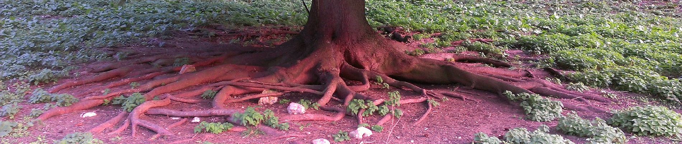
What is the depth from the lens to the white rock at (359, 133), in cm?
415.6
